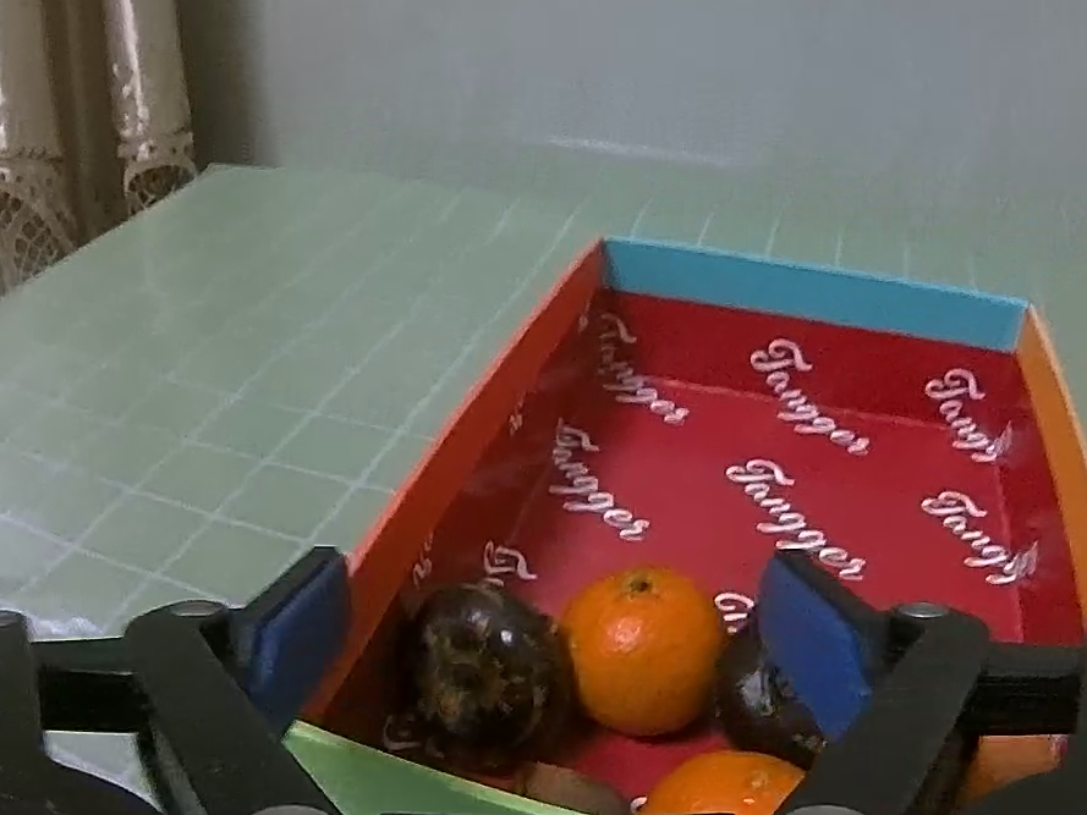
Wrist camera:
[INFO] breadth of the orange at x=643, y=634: 3.6 centimeters
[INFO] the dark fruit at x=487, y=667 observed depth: 19.1 centimeters
